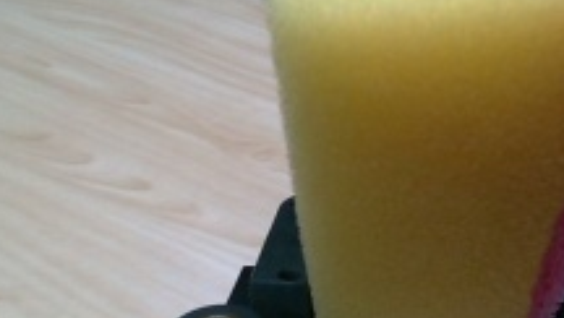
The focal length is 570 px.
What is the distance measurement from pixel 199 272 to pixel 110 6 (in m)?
0.33

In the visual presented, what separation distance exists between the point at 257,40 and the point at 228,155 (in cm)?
14.6

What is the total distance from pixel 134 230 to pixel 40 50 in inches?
9.24

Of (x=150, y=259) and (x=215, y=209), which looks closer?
(x=150, y=259)

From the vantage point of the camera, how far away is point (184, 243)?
298mm

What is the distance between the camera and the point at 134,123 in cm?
38.8

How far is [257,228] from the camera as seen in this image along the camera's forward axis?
30.1cm

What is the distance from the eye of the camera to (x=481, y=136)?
1.63 inches

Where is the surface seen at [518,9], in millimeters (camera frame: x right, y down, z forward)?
(15, -9, 35)

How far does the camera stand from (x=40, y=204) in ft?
1.09

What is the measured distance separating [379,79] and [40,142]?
0.37 meters

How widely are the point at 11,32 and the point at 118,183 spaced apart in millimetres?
237

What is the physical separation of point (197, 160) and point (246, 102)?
6.6 cm

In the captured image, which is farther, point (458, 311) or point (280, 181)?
point (280, 181)

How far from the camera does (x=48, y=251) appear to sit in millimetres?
303

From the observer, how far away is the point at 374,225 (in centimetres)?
5.1

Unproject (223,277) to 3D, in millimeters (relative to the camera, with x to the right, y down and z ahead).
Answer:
(-28, 58, 277)

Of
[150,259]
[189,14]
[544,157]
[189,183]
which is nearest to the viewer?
[544,157]

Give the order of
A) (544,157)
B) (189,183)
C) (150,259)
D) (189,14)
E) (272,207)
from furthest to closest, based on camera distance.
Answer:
(189,14) → (189,183) → (272,207) → (150,259) → (544,157)

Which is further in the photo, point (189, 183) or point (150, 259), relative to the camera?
point (189, 183)

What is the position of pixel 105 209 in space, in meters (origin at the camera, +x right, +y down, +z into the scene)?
(-0.094, 0.029, 0.324)

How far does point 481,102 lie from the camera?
3.9 cm

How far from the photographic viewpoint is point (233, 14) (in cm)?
50.9
